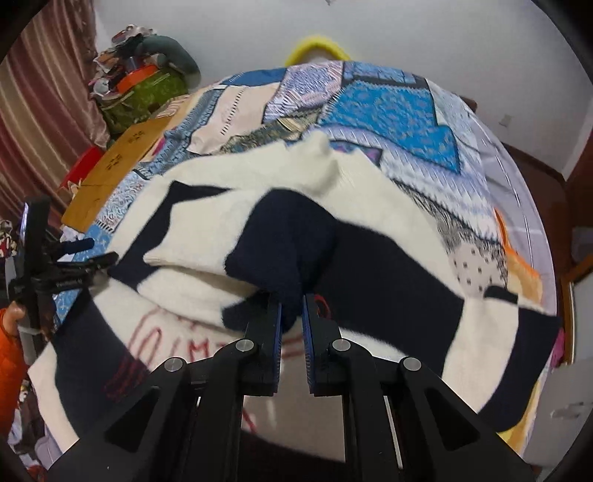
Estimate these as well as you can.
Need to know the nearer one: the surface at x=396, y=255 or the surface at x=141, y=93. the surface at x=396, y=255
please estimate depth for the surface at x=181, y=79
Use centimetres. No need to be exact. 121 centimeters
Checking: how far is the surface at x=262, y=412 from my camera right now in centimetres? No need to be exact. 12 centimeters
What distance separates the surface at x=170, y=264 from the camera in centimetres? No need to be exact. 19 centimeters
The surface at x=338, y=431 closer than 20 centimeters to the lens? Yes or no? yes
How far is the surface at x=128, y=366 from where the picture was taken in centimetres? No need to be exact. 12 centimeters
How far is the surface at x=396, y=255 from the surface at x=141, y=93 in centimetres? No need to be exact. 160 centimeters
